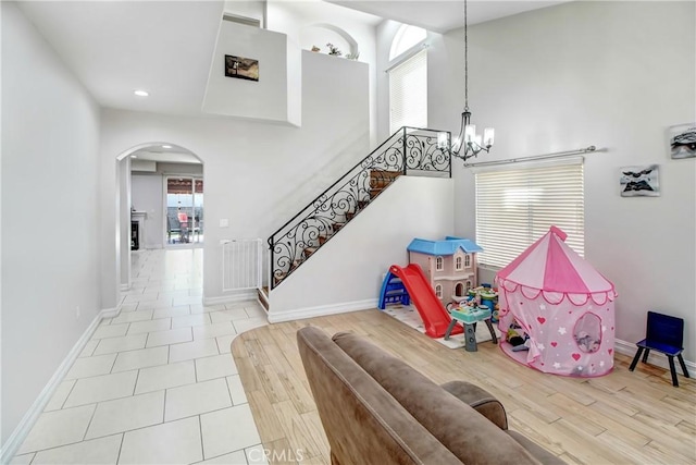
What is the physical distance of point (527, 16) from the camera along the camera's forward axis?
15.0ft

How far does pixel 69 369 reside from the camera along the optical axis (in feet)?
10.6

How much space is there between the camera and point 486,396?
1538 mm

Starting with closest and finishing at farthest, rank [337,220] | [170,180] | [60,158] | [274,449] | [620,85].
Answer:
[274,449], [60,158], [620,85], [337,220], [170,180]

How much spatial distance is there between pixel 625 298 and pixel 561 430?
2062mm

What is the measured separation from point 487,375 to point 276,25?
6478 mm

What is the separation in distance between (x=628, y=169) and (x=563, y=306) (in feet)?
5.66

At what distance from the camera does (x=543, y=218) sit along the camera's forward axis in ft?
14.8

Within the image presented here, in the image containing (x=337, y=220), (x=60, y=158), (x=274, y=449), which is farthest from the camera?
(x=337, y=220)

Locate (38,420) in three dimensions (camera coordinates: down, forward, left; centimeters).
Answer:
(139, 247, 229)

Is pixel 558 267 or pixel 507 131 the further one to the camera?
pixel 507 131

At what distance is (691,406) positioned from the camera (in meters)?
2.68

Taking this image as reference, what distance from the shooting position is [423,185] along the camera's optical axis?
5.61 meters

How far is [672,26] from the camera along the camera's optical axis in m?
3.21

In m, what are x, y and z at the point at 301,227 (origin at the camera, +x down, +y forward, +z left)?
(-0.10, 6.01, 0.83)

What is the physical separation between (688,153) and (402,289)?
363cm

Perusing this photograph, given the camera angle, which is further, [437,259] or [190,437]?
[437,259]

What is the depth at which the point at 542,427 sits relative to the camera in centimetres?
244

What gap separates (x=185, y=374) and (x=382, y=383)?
8.91ft

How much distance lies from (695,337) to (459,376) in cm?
223

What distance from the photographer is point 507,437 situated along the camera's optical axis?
0.90 m

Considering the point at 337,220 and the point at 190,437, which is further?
the point at 337,220

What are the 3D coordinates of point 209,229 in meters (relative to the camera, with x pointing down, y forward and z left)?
(-0.05, 5.36, 2.22)
